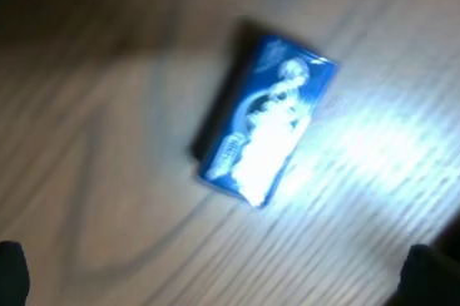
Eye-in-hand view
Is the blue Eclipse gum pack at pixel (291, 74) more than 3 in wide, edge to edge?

nope

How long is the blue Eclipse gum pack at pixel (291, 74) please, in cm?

Approximately 7.5 cm.

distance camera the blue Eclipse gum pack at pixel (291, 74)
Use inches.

7.2 in, roughly.

